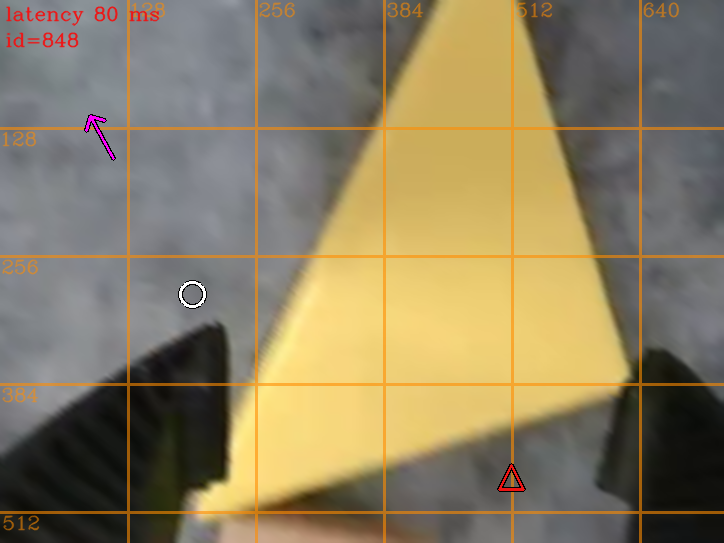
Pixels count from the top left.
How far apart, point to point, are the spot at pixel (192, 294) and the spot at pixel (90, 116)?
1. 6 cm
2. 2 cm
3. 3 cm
3. 3 cm
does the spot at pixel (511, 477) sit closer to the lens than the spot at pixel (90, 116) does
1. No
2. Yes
1. No
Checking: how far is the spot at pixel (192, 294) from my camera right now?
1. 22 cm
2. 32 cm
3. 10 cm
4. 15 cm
4. 15 cm
